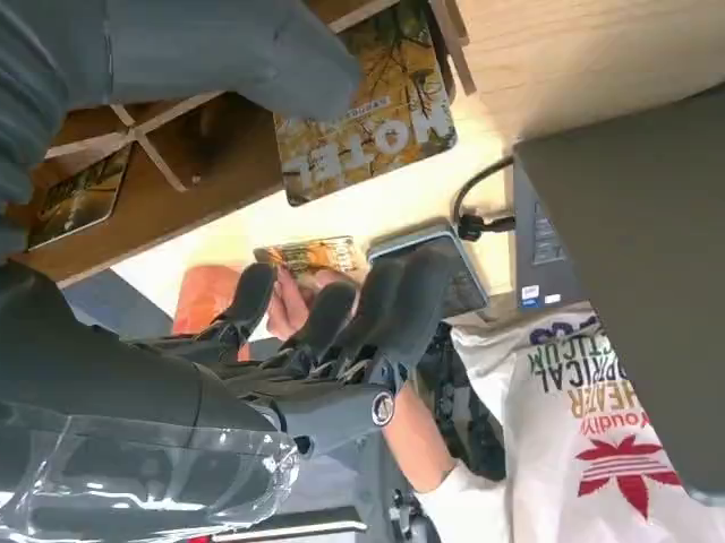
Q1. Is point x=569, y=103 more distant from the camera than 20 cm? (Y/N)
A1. Y.

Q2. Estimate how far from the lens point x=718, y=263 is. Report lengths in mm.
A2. About 214 mm.

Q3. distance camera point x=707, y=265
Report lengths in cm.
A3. About 21.4 cm from the camera.

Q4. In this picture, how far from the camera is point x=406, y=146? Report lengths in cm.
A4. The depth is 13.8 cm.

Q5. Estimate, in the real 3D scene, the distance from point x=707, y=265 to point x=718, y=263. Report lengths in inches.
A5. 0.2 in or so.

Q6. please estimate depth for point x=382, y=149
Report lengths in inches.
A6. I'd say 5.6 in.

